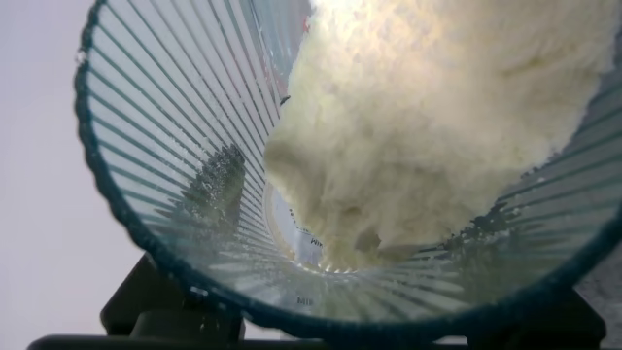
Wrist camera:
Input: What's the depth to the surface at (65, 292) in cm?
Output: 34.0
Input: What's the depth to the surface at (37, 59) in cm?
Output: 35.7
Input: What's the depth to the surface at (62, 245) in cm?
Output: 34.2
